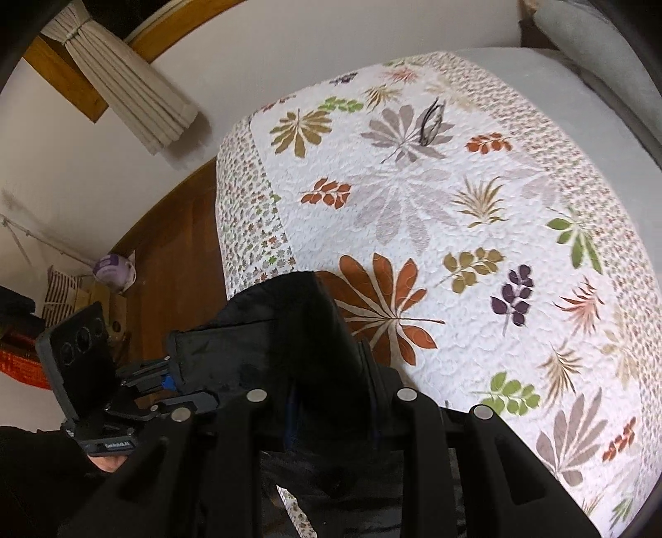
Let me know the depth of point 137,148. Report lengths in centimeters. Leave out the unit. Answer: 84.4
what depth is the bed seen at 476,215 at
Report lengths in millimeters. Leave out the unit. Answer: 321
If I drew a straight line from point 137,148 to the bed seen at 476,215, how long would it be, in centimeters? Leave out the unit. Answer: 139.5
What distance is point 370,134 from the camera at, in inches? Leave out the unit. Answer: 15.9
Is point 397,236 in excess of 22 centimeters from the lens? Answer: Yes
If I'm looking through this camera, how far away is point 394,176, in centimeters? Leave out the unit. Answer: 36.9
